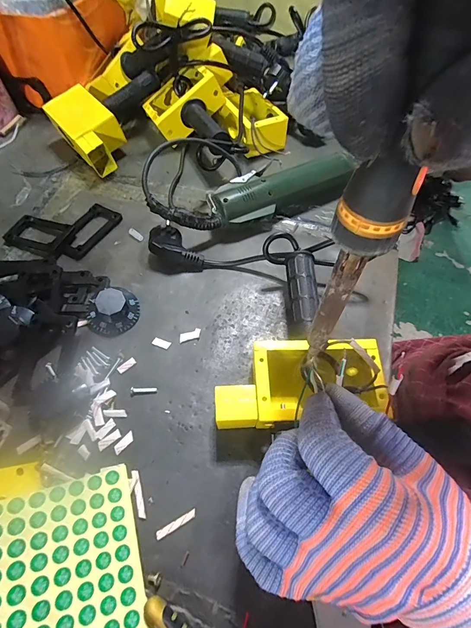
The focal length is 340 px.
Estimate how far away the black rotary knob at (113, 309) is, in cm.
32.2
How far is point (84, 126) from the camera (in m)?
0.43
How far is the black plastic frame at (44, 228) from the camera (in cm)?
38.8
